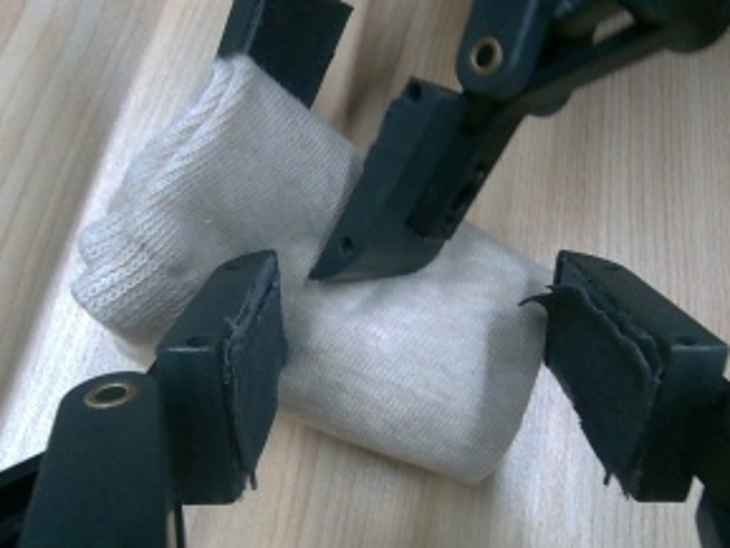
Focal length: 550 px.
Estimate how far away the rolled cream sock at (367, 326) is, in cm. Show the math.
True size ≈ 8.0 cm
Edges: (132, 161), (517, 432)
Size in the image = sqrt((517 - 132)^2 + (432 - 161)^2) = 471 px
Depth = focal length * true size / size in the image = 550 * 8.0 / 471 = 9.3 cm
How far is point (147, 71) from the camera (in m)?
0.144
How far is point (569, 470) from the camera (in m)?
0.119
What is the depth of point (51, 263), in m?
0.125
